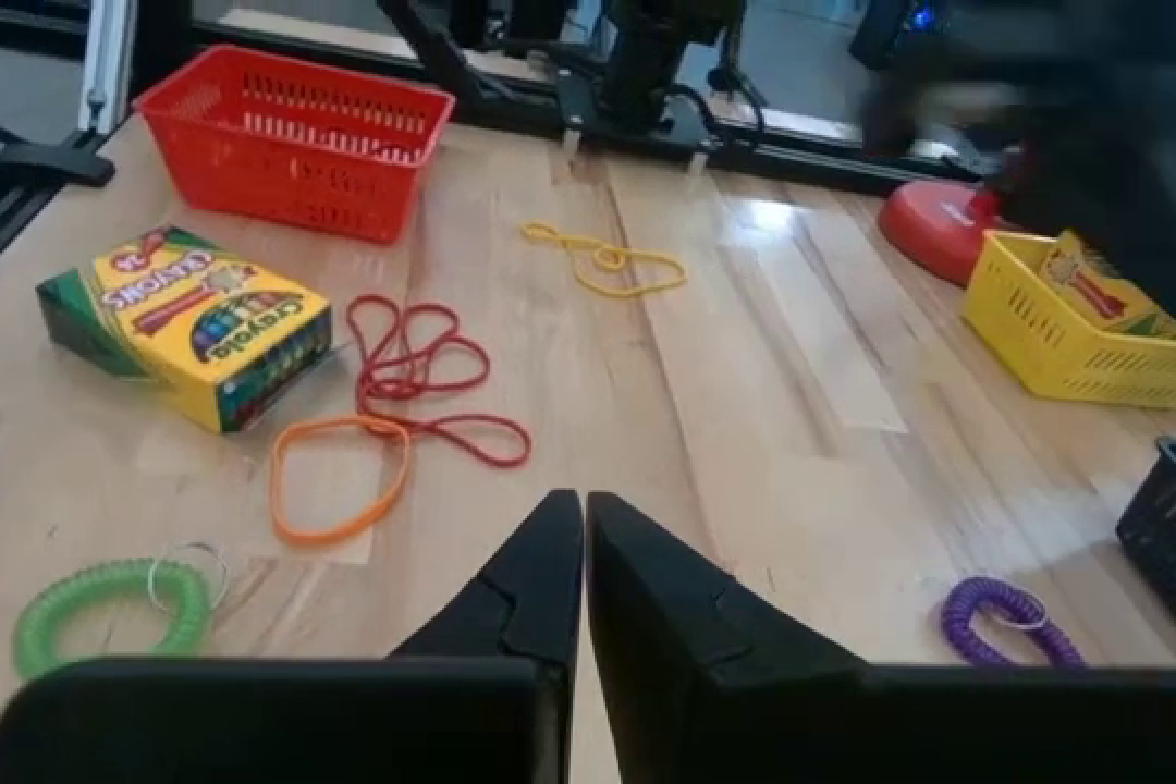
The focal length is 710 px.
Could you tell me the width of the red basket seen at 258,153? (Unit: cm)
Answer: Approx. 14.6 cm.
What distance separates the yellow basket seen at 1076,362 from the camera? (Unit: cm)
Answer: Approx. 39.8 cm.
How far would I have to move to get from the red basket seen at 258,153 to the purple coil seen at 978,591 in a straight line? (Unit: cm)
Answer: Approx. 39.8 cm.
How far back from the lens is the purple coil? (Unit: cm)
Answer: Approx. 29.1 cm.
